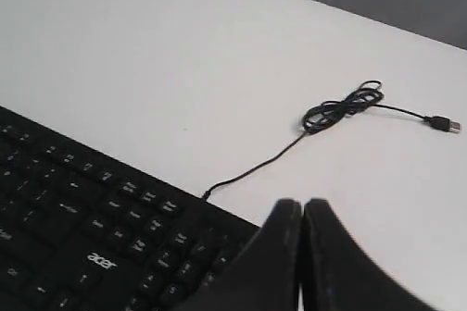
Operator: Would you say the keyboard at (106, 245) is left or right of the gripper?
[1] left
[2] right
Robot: [1] left
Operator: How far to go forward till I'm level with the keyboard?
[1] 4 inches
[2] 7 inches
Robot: [2] 7 inches
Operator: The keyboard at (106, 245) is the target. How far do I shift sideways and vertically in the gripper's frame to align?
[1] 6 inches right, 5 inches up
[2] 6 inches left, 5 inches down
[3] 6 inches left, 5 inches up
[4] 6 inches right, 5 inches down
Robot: [2] 6 inches left, 5 inches down
